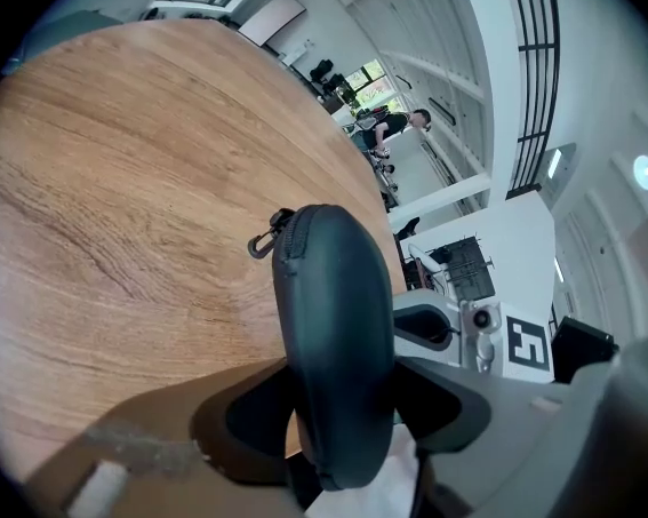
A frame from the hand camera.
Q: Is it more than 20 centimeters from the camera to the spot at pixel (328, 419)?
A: No
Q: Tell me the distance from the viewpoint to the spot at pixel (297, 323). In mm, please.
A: Around 88 millimeters
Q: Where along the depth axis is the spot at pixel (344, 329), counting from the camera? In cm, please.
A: Around 8.8 centimeters
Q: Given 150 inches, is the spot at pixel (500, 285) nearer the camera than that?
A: Yes
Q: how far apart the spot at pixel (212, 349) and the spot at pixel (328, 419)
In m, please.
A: Around 0.099 meters
